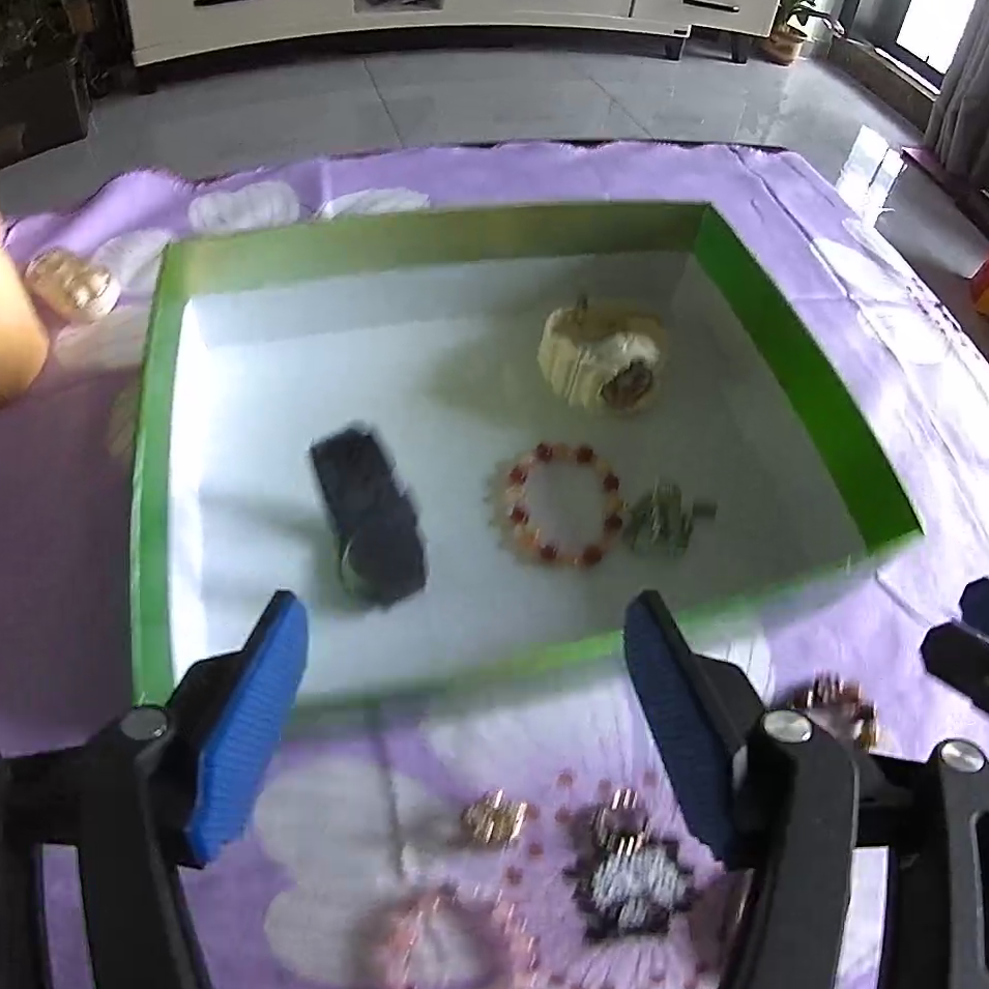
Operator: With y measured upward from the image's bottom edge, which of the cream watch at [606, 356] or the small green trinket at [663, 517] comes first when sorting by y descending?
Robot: the cream watch
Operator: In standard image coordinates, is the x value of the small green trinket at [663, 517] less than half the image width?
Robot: no
